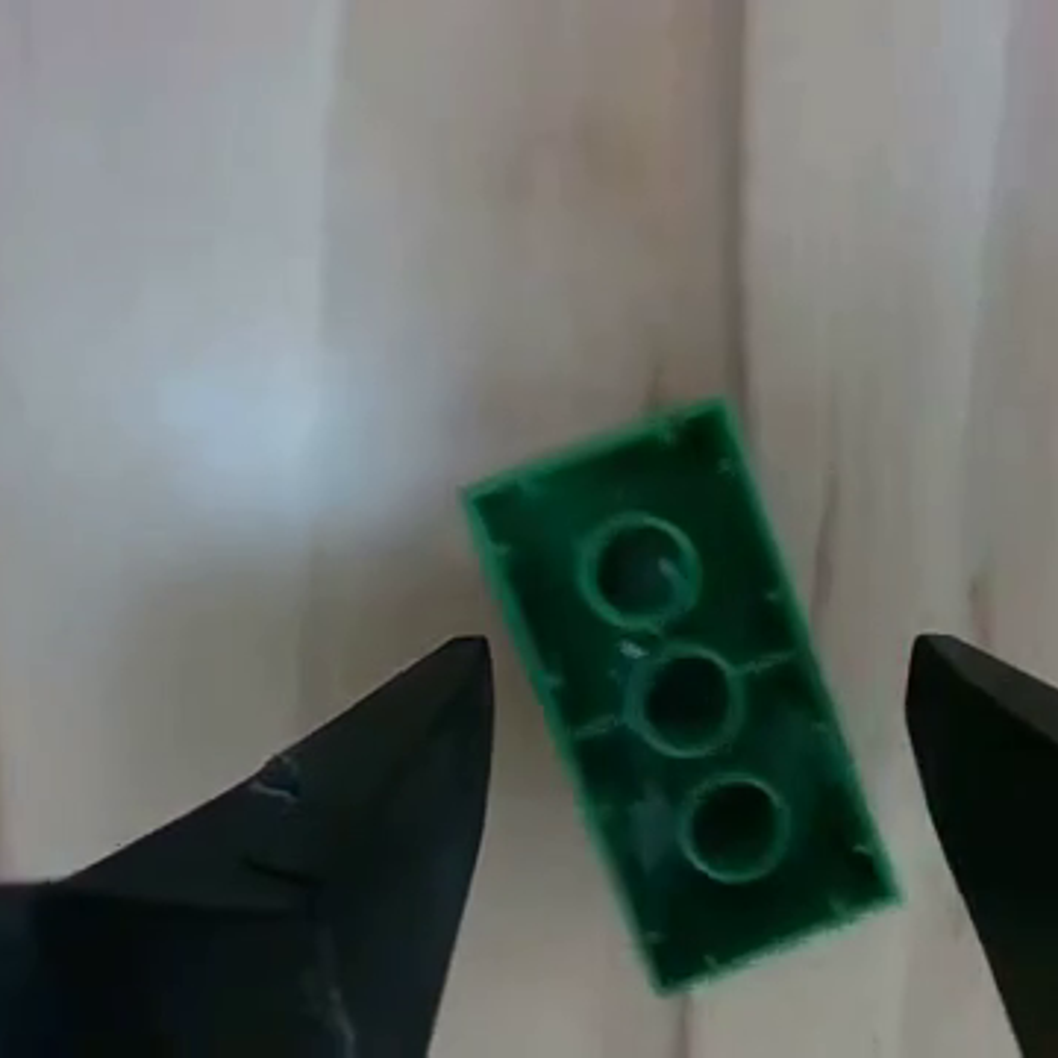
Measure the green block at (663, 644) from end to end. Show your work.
Physical span: about 6.4 cm
Opposite edges: (590, 440), (772, 946)
Apparent span = sqrt((772 - 590)^2 + (946 - 440)^2) = 538 px
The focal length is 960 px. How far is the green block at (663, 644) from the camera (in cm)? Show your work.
Depth = focal length * physical span / apparent span = 960 * 6.4 / 538 = 11.4 cm
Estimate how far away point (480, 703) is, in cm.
9.4
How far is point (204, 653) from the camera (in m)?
0.127
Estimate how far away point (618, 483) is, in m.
0.113
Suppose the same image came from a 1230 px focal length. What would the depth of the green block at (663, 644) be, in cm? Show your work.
Depth = focal length * physical span / apparent span = 1230 * 6.4 / 538 = 14.6 cm
